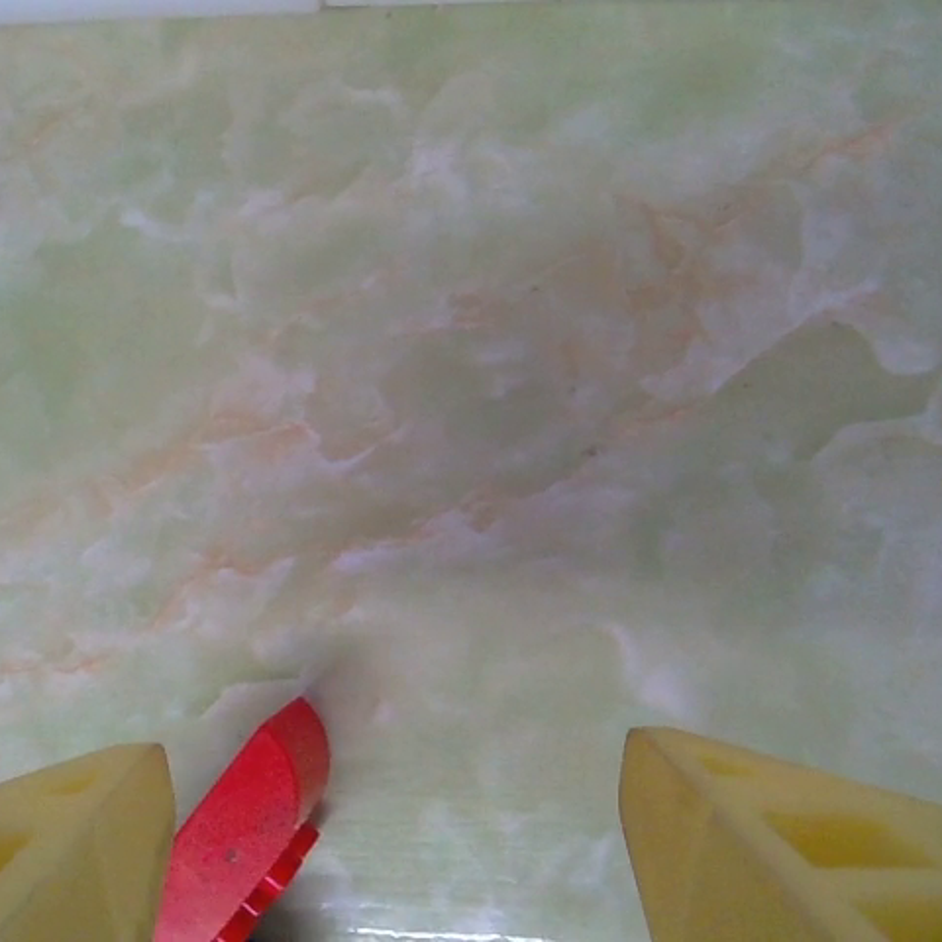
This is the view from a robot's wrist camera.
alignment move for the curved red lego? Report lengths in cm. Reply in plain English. The end effector points straight at the curved red lego after shifting 2.8 centimeters to the left and 5.4 centimeters down.
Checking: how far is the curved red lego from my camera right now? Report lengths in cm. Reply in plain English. The camera is separated from the curved red lego by 15.1 centimeters.
